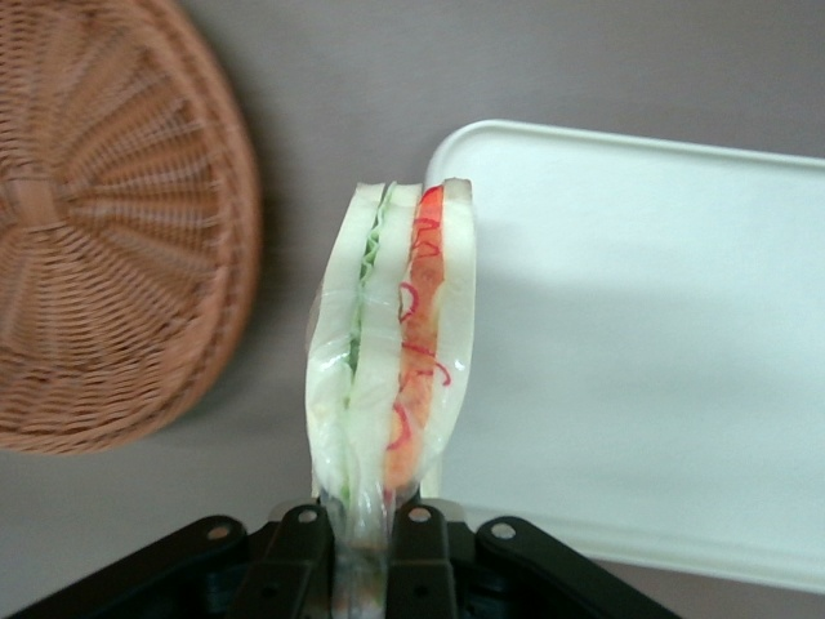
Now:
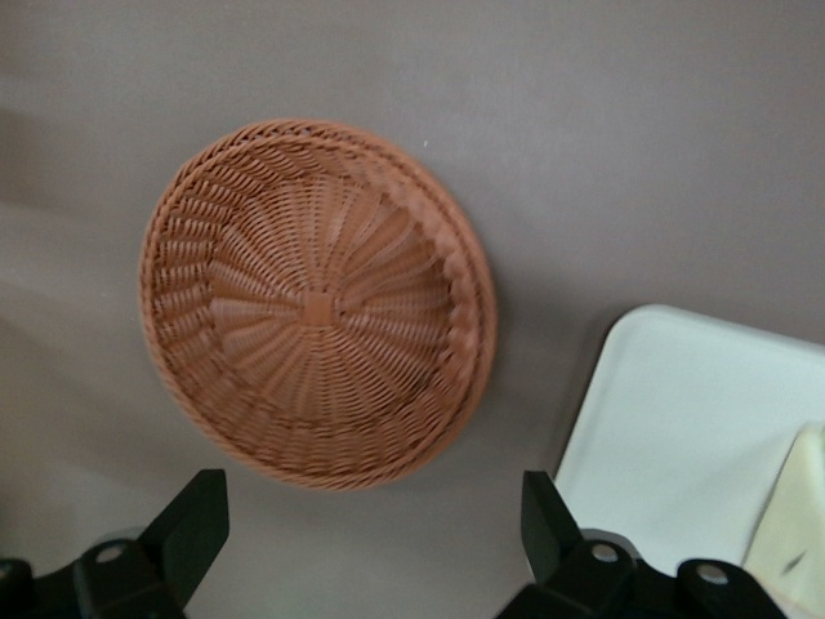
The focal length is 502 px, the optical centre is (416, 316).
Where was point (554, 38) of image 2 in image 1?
out of view
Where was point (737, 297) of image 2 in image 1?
[591, 96]
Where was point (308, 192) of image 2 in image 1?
out of view
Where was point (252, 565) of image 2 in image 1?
[50, 579]
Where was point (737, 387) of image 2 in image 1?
[611, 225]
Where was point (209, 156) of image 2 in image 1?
out of view
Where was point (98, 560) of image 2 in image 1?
on the gripper
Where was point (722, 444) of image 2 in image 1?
[604, 307]
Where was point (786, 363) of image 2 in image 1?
[666, 180]
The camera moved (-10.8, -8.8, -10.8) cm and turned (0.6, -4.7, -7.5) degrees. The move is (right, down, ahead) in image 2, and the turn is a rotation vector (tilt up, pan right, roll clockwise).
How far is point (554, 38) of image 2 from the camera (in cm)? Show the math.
In image 1: out of view, so can't triangulate
Depth ~ 35.5 cm
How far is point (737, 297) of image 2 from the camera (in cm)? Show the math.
In image 1: (591, 96)
Lens distortion: small
Corrected for the turn = (591, 96) rotated by (-0.6, 4.7, 7.5) degrees = (666, 123)
Disparity in y = 123 - 297 = -174 px
Pixels from centre = 123 - 316 = -193 px
Depth = (focal length * move down - pixels from centre * move ahead) / disparity = (502 * (-8.8) - (-193) * (-10.8)) / (-174) = (-4417.6 - 2084.4) / (-174) = -6502 / (-174) = 37.4 cm
